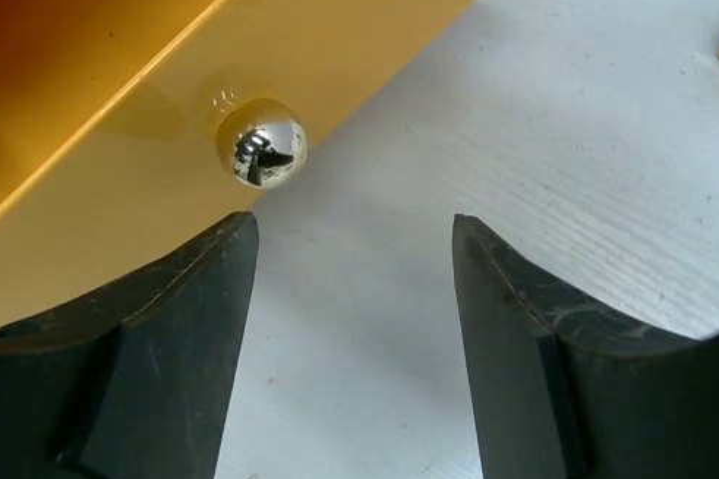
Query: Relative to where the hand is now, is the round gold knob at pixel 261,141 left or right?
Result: left
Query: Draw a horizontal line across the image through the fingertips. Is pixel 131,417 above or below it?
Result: below
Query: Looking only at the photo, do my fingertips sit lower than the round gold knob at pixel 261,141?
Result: yes
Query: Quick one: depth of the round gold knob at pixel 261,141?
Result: 129 mm
